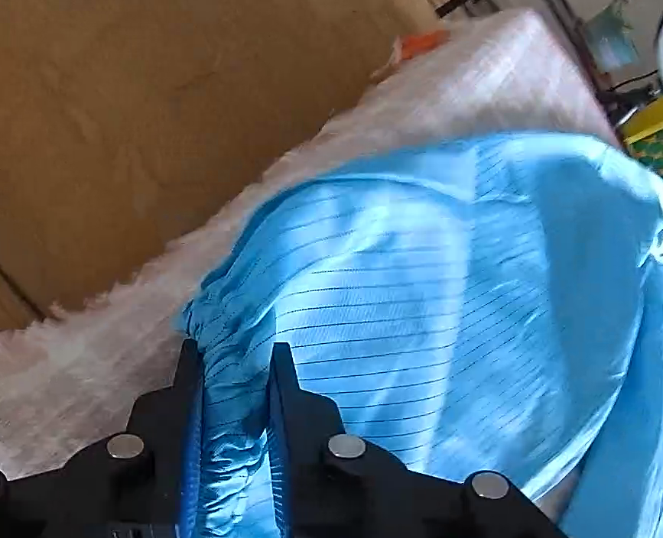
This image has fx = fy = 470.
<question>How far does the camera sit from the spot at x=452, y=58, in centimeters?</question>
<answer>Around 28.7 cm.</answer>
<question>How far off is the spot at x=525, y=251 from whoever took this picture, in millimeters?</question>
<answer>Around 239 mm.</answer>
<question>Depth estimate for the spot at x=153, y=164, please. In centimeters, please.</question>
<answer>Around 46.0 cm.</answer>
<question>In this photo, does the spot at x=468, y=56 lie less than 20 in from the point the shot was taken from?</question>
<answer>Yes.</answer>
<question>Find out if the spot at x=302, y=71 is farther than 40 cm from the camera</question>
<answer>Yes.</answer>
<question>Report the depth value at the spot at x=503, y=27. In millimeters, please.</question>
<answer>Around 359 mm.</answer>
